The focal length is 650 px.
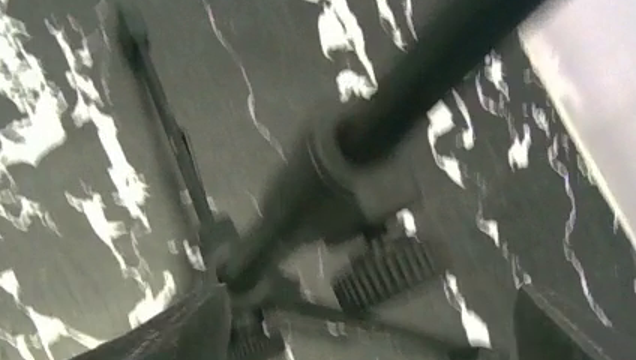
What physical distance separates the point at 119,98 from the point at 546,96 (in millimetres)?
213

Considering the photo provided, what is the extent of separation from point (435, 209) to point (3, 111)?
17.9 centimetres

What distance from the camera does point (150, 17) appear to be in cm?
28.4

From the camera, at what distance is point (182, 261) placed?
25.2 cm

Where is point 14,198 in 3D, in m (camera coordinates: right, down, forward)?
(-0.108, 0.007, 0.242)

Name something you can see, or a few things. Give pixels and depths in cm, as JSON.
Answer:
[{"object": "black tripod stand", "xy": [447, 50], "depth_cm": 8.1}]

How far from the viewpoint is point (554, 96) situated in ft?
1.122

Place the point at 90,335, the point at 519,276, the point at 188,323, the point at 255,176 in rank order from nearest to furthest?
1. the point at 188,323
2. the point at 90,335
3. the point at 255,176
4. the point at 519,276

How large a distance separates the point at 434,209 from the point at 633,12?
0.148 meters

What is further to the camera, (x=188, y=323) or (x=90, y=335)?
(x=90, y=335)

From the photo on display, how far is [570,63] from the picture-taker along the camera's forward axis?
357mm

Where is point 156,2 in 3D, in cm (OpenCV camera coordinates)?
(-6.8, -7.5, 28.7)

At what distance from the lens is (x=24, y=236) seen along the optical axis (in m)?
0.238

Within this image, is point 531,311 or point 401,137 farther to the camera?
point 531,311

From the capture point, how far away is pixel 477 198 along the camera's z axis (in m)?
0.304

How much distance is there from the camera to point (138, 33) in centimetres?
27.7

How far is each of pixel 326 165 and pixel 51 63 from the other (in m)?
0.192

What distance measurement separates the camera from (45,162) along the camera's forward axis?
0.250 metres
